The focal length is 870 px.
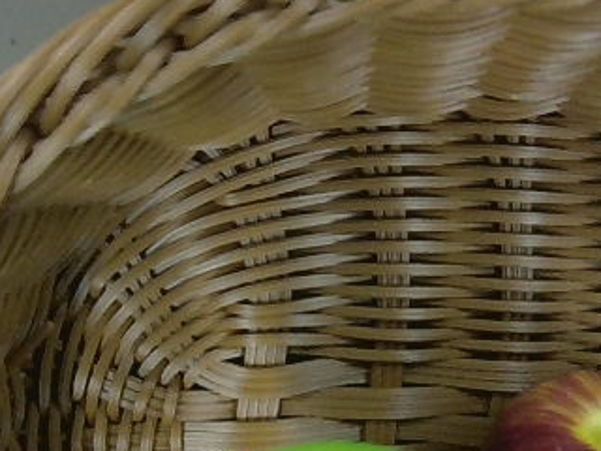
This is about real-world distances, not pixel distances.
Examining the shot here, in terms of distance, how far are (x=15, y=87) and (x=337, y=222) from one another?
9.7cm

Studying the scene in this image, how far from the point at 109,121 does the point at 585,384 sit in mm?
127

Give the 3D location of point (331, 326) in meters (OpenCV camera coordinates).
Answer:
(0.008, 0.026, 0.223)

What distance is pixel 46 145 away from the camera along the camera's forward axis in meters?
0.146

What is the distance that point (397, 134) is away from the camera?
0.711ft

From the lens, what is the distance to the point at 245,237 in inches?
8.42

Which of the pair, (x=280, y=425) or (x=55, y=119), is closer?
(x=55, y=119)

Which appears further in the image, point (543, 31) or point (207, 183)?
point (207, 183)

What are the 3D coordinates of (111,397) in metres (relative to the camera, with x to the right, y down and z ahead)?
(-0.047, 0.043, 0.215)

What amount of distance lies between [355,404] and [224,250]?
5.4cm

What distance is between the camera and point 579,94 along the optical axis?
215 millimetres

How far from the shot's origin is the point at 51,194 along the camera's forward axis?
16.5cm

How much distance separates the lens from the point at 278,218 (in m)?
0.215

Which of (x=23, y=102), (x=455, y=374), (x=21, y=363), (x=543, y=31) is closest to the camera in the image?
(x=23, y=102)

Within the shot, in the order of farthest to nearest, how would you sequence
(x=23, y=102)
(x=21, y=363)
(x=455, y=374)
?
1. (x=455, y=374)
2. (x=21, y=363)
3. (x=23, y=102)

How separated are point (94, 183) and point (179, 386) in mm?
65

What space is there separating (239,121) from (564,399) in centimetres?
9.8

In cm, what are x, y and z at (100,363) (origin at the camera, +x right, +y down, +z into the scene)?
(-5.0, 3.4, 21.3)

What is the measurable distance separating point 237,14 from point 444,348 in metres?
0.116

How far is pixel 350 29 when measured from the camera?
0.538 ft

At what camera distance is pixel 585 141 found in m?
0.228

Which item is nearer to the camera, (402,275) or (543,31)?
(543,31)

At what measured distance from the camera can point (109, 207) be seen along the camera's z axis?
0.203 m
